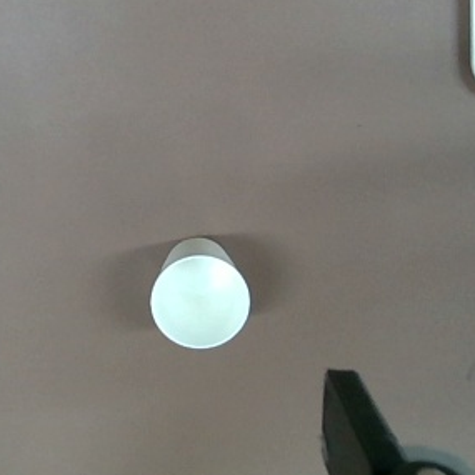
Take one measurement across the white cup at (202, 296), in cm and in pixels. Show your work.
Physical size ≈ 7.4 cm
Edge pixels: (160, 275), (245, 317)
Apparent size = √((245 − 160)² + (317 − 275)²) = 95 px
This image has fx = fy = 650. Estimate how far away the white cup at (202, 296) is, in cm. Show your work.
Depth = focal length × physical size / apparent size = 650 × 7.4 / 95 = 50.6 cm
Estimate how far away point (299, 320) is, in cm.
59.3
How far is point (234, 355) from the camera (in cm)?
60.0
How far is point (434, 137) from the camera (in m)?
0.560
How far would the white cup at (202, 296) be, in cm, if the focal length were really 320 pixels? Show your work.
Depth = focal length × physical size / apparent size = 320 × 7.4 / 95 = 24.9 cm
